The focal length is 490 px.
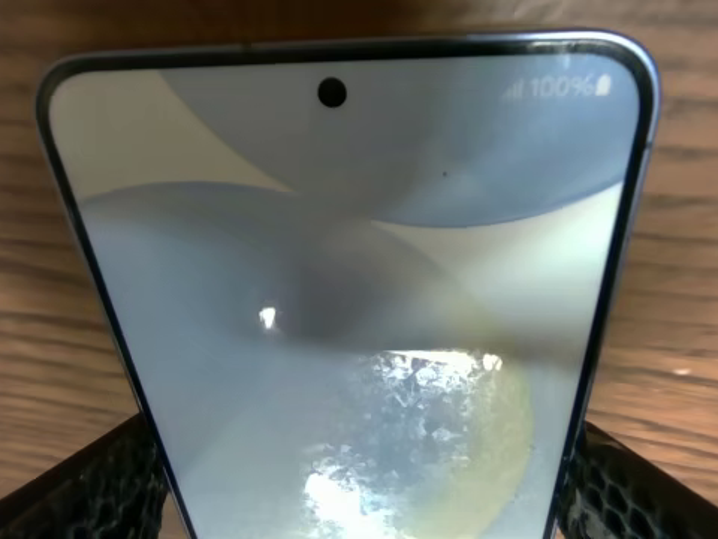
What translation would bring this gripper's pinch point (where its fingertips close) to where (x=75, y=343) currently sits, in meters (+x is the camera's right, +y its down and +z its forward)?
(-0.058, -0.019, 0.002)

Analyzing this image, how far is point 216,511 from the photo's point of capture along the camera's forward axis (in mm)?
95

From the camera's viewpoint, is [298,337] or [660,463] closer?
[298,337]

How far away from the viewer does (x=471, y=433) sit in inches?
3.14

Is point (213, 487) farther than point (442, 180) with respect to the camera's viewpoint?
Yes

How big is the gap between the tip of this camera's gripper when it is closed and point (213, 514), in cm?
3.4

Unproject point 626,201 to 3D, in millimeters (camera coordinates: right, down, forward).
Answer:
(34, -9, 60)

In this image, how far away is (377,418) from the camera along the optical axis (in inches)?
3.12

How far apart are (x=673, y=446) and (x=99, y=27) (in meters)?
0.134

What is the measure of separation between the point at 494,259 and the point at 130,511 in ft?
0.235

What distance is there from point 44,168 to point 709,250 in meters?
0.111

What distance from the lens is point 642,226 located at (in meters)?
0.079

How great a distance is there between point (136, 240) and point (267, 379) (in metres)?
0.028

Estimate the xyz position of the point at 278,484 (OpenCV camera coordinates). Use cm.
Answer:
(-1.5, 3.9, 8.9)

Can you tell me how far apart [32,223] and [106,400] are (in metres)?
0.042

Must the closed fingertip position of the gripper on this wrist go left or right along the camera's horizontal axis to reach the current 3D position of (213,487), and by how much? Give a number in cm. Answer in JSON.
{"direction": "left", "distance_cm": 2.9}

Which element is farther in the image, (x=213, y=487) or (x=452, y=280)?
(x=213, y=487)

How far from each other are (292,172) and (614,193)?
4.0cm

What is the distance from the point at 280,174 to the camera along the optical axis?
0.061 meters

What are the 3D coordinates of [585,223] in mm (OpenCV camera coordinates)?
(29, -6, 62)

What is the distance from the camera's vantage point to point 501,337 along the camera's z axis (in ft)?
0.231

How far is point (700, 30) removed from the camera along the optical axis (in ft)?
0.211

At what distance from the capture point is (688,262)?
3.24 inches

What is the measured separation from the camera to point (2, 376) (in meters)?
0.103
